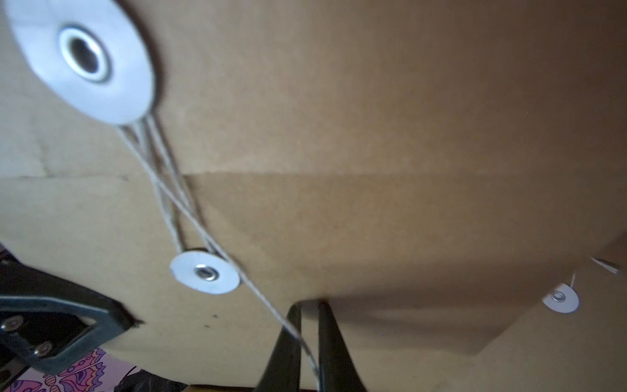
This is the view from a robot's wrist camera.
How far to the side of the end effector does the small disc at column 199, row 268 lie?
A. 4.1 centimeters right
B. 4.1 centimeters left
B

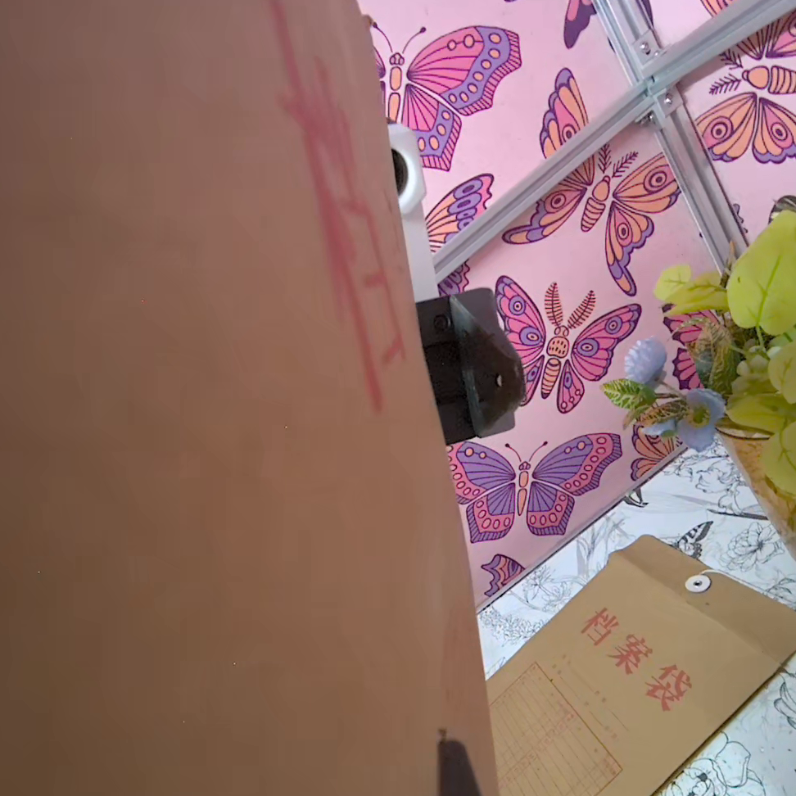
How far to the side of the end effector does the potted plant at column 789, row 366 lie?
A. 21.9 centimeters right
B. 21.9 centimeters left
A

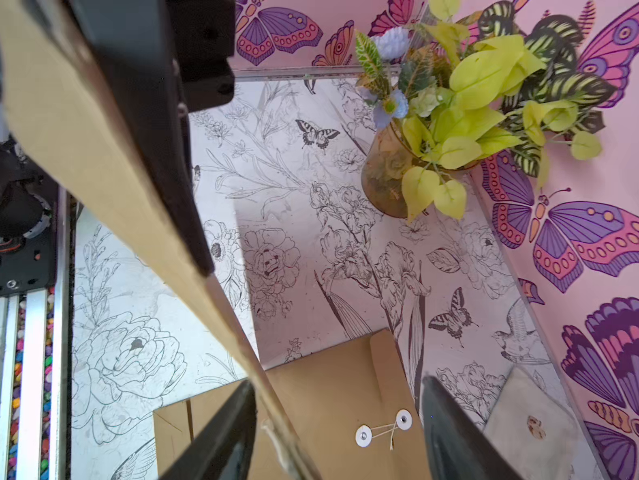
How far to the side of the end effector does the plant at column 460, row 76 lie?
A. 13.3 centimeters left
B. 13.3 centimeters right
B

